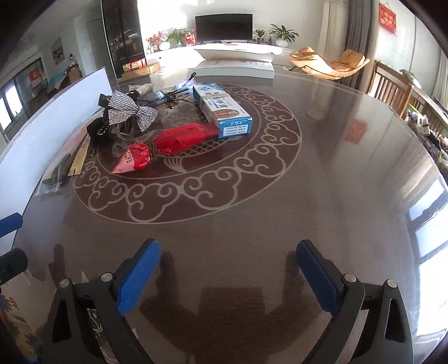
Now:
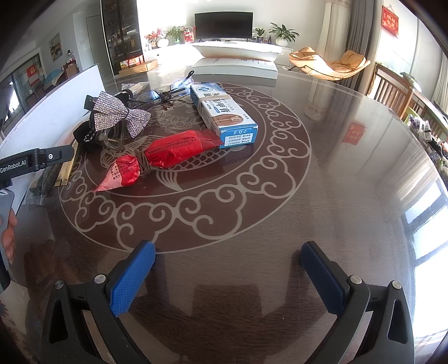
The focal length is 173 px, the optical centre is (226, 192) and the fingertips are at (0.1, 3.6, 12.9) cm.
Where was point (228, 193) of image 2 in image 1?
[226, 173]
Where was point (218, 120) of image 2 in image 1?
[217, 114]
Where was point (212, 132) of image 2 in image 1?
[212, 124]
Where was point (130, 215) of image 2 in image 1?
[141, 194]
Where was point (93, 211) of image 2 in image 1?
[106, 193]
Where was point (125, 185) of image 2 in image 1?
[136, 169]
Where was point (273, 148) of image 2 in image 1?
[267, 137]
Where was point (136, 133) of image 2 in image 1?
[145, 127]
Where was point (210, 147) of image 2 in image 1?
[210, 135]
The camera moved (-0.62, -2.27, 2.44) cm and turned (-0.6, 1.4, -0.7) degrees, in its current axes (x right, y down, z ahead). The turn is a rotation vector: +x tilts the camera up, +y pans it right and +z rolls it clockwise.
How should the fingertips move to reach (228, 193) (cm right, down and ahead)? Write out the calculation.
Same point in image 1: (226, 173)
Lens distortion: small
Corrected for the turn = (226, 173) rotated by (0.6, -1.4, 0.7) degrees = (222, 171)
Disparity in y = 171 - 193 = -22 px
Pixels from centre = 171 - 192 = -21 px
Depth = (focal length * move down - pixels from centre * move ahead) / disparity = (173 * (-2.27) - (-21) * 2.44) / (-22) = (-392.71 - (-51.24)) / (-22) = -341.47 / (-22) = 15.5 cm
Right of the camera = (x - centre x) * depth / focal length = (228 - 226) * 15.5 / 173 = 0.2 cm
Down from the camera = (y - centre y) * depth / focal length = (193 - 192) * 15.5 / 173 = 0.1 cm
Offset = (right, down, depth) - fingertips = (0.2, 0.1, 15.5) - (0.1, 3.6, 12.9) = (0.1, -3.5, 2.6) cm
Would the fingertips close on that exact spot? no
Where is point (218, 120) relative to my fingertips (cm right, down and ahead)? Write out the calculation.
Same point in image 1: (217, 114)
Lens distortion: small
Corrected for the turn = (217, 114) rotated by (0.6, -1.4, 0.7) degrees = (214, 112)
Disparity in y = 112 - 120 = -8 px, too small to triangulate
Estimated depth: about 17.9 cm
Right of the camera: about -0.9 cm
Down from the camera: about -7.9 cm
Offset = (right, down, depth) - fingertips = (-0.9, -7.9, 17.9) - (0.1, 3.6, 12.9) = (-1.0, -11.5, 5.0) cm
Would the fingertips close on that exact spot? no
